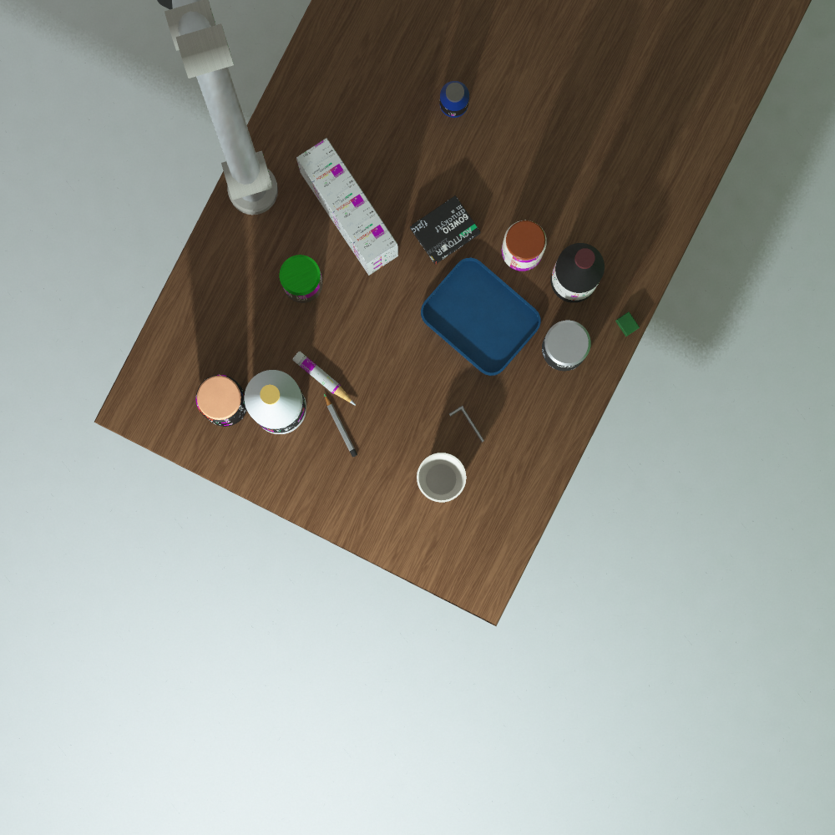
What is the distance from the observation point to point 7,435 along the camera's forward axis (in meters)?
5.039

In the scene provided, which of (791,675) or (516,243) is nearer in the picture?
(516,243)

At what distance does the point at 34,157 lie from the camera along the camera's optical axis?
5071mm

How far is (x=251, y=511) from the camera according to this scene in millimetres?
5031

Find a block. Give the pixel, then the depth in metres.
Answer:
[627,324], 4.424 metres

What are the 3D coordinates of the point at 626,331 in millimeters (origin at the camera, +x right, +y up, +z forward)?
(343, 140, 4423)

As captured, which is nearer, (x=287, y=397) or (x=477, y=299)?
(x=287, y=397)

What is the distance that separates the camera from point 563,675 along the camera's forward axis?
197.35 inches

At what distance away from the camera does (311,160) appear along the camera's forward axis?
4.303 meters

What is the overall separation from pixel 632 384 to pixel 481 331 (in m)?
0.677

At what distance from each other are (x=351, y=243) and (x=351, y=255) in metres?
0.102

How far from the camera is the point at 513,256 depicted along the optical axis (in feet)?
14.203

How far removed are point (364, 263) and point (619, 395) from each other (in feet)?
2.826

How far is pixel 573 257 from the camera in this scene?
4217 millimetres

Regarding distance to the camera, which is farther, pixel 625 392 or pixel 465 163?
pixel 625 392

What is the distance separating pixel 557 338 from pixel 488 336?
152mm

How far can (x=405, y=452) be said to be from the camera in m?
4.433

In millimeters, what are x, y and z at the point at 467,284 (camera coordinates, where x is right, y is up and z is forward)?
(82, 219, 4447)

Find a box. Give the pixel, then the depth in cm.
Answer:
(347,206), 429.9 cm
